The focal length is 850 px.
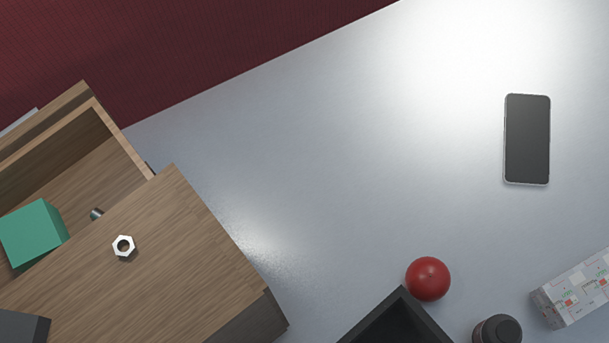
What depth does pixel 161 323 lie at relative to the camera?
2.645 feet

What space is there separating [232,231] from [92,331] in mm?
485

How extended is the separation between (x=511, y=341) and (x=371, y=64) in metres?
0.486

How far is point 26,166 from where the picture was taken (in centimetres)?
92.1

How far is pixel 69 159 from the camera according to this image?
3.205 ft

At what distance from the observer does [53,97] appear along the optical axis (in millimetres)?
1645

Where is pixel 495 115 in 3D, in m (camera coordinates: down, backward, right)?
(-0.086, -1.313, 0.294)

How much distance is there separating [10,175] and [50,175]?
7.1 centimetres

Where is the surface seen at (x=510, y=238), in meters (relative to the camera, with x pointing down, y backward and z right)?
(0.100, -1.263, 0.305)

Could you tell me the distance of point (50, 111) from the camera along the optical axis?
2.892 feet

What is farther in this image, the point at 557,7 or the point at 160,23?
the point at 160,23

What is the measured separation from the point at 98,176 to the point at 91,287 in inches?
8.12

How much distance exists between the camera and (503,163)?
1286 millimetres

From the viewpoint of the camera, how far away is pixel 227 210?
1287 millimetres

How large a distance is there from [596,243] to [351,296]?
1.214 feet

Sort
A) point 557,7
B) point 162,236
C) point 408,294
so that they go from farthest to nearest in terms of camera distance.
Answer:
point 557,7 > point 408,294 > point 162,236

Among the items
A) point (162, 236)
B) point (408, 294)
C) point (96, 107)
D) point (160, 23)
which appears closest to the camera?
point (162, 236)

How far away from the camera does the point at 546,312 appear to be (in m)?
1.206

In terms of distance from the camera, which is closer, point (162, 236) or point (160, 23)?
point (162, 236)

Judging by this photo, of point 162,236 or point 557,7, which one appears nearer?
point 162,236

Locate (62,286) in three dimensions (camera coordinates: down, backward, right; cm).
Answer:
(11.0, -81.8, -23.2)

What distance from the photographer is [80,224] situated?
0.977m

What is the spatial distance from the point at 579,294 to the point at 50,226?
70.0 centimetres
